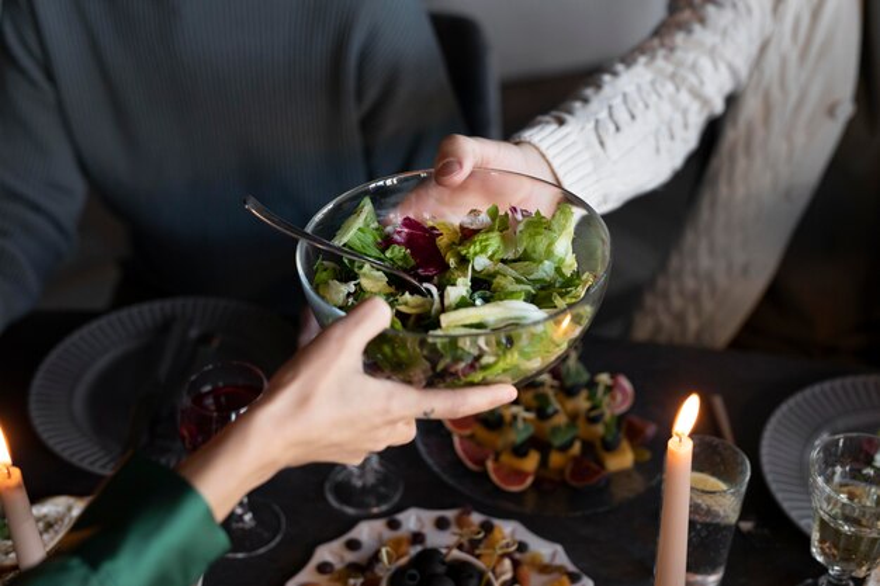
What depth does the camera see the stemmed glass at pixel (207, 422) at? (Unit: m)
1.32 m
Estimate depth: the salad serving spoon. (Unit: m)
1.19 m
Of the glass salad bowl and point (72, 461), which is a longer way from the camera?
Point (72, 461)
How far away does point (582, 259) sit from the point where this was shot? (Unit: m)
1.25 m
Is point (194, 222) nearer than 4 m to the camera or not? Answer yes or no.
Yes
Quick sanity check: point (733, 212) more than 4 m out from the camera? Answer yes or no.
No
